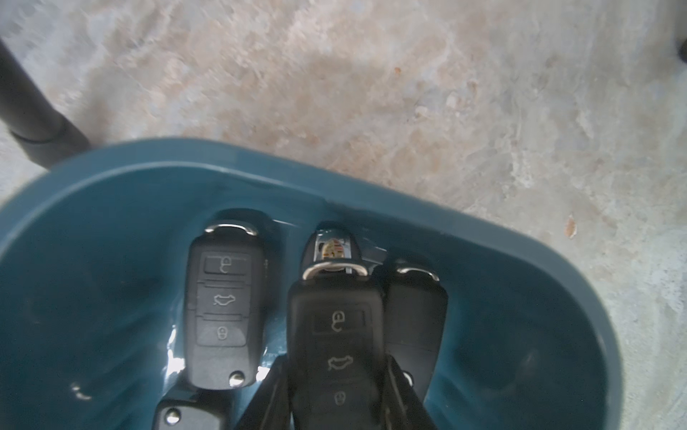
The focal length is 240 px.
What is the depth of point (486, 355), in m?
0.106
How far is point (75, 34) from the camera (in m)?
0.107
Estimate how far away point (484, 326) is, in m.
0.107
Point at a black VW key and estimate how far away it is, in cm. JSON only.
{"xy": [335, 318], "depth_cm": 8.2}
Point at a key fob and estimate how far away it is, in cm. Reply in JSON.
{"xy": [225, 276], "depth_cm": 10.1}
